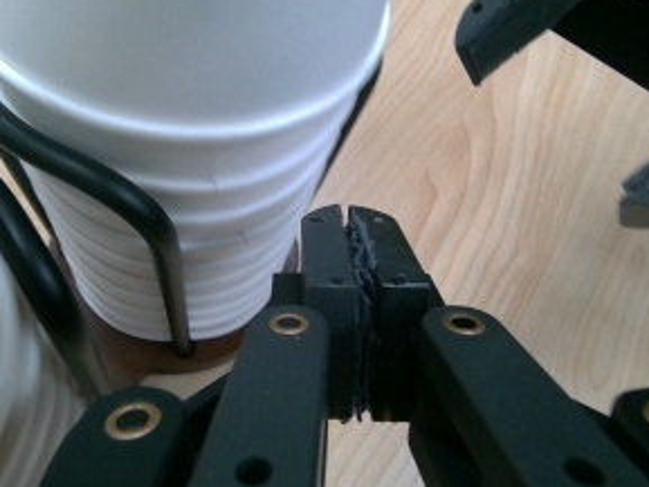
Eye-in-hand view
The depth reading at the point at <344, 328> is 8 centimetres.
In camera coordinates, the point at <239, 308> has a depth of 18 centimetres.
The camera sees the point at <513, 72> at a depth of 35 centimetres.
